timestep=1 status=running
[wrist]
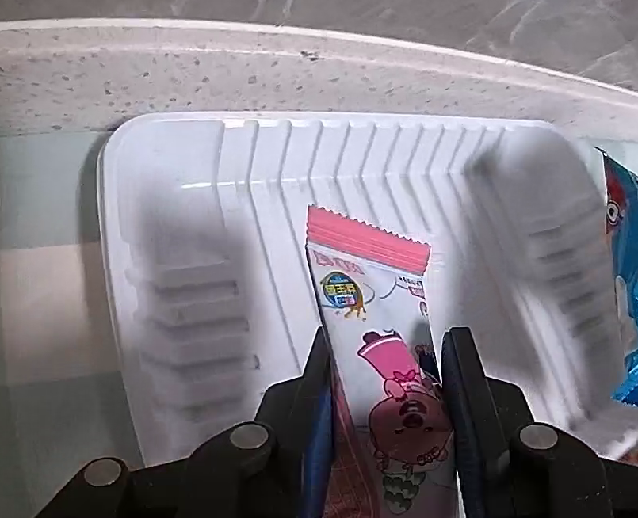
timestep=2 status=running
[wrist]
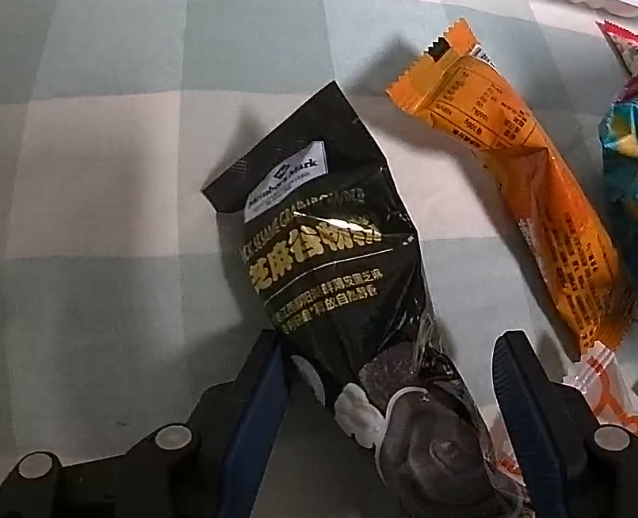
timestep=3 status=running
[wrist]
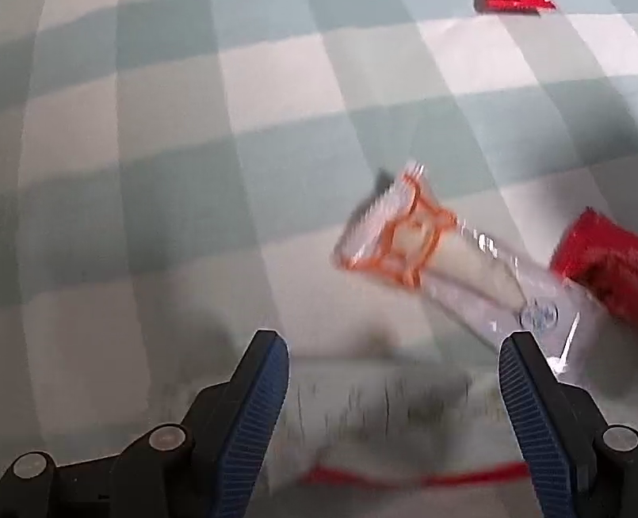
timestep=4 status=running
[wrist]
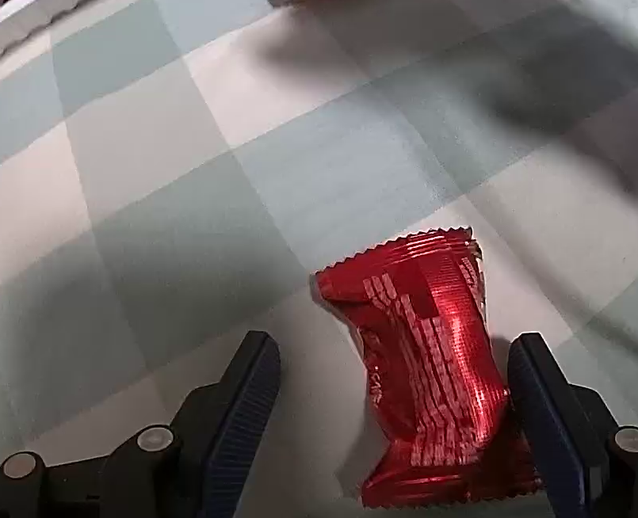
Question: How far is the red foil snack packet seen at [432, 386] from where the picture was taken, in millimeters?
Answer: 115 millimeters

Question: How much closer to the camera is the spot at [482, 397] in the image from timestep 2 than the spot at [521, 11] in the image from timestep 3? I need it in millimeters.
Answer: 127 millimeters

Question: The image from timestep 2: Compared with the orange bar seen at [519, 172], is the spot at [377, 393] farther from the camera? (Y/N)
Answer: N

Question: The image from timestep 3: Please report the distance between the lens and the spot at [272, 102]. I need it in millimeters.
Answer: 248 millimeters

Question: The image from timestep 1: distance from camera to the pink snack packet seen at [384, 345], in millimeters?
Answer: 105 millimeters

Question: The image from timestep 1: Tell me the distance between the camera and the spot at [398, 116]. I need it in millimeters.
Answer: 266 millimeters

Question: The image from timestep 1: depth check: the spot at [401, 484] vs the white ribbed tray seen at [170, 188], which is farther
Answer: The white ribbed tray seen at [170, 188]

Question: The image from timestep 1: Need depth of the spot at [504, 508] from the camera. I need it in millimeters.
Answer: 64 millimeters

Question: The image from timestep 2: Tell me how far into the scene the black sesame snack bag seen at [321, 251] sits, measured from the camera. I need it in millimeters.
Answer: 115 millimeters

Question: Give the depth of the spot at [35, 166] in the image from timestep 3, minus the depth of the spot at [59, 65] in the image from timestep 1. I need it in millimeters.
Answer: 60 millimeters

